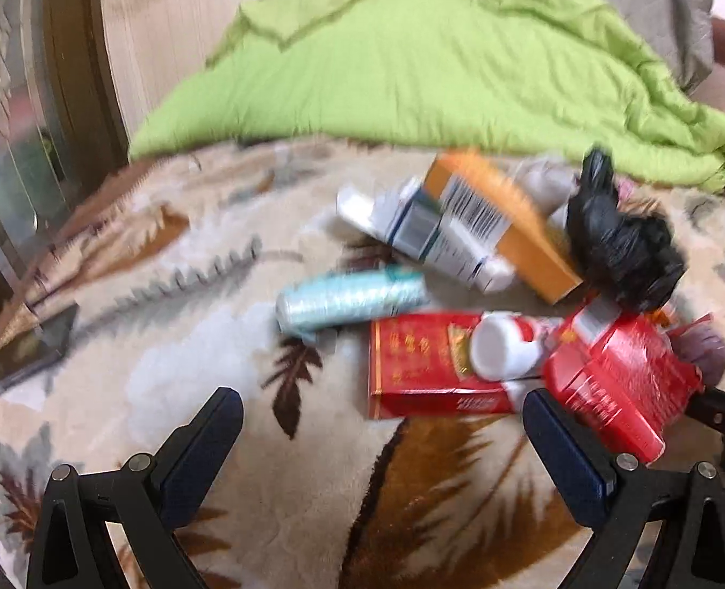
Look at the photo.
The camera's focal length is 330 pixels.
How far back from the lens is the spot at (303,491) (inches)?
4.9 inches
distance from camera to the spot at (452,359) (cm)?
15.2 centimeters
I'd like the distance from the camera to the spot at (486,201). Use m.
0.165 meters
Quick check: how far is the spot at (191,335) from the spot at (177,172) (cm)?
35.4 centimeters
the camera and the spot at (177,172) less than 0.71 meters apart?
yep
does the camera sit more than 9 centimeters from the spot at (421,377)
yep
